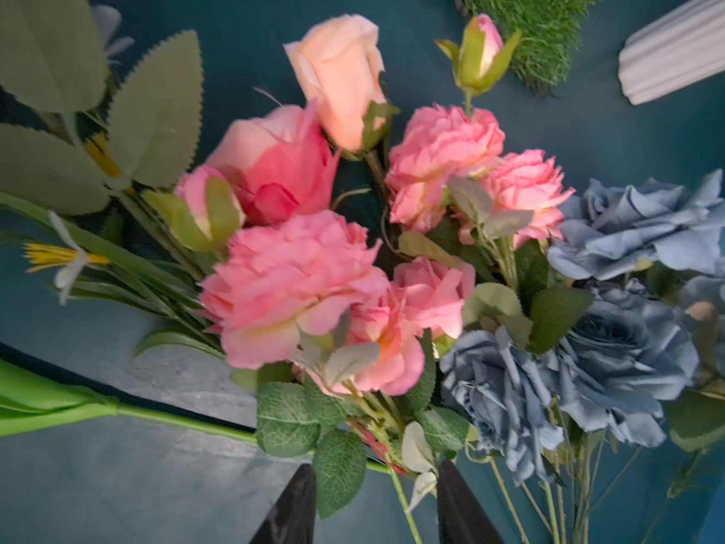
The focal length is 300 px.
Estimate the distance between the camera and the grey-blue roses at (619, 357). Reply in plain English.
Answer:
Around 0.156 metres.
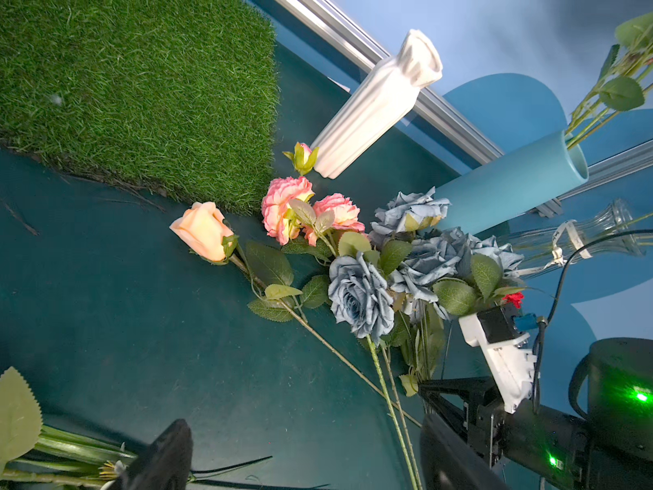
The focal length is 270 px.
Estimate the distance between the camera and the tangled blue roses at (359, 293). Reply in plain English.
Answer:
Around 0.286 metres.
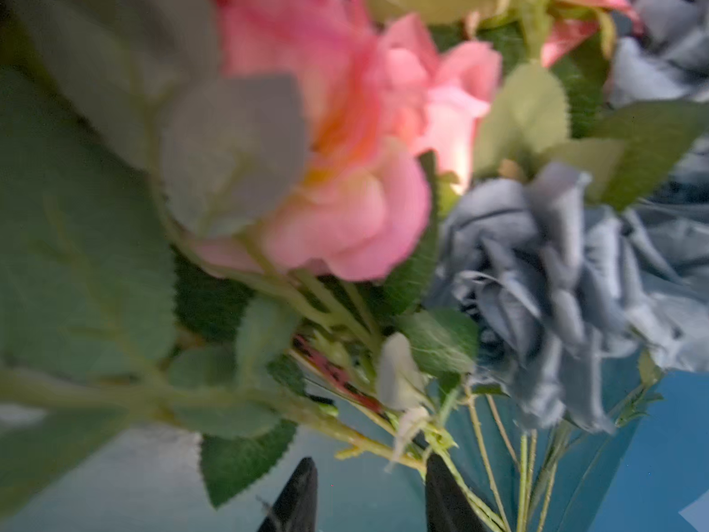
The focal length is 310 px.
Estimate the distance between the camera and the surface at (518, 459). Reply in plain English.
Answer:
Around 0.247 metres.
